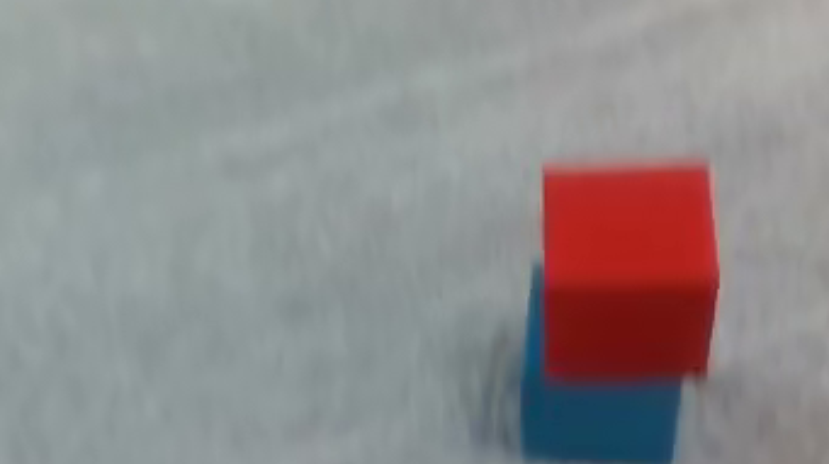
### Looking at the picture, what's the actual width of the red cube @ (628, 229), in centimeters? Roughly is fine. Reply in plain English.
The width across the red cube @ (628, 229) works out to 4 cm.

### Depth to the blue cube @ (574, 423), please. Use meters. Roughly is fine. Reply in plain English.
The blue cube @ (574, 423) is at a depth of 0.37 m.

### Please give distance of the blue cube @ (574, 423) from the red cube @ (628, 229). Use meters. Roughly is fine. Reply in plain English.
The distance separating the blue cube @ (574, 423) and the red cube @ (628, 229) is roughly 0.07 m.

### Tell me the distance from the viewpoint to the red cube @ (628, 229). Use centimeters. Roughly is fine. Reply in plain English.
The depth of the red cube @ (628, 229) is 32 cm.

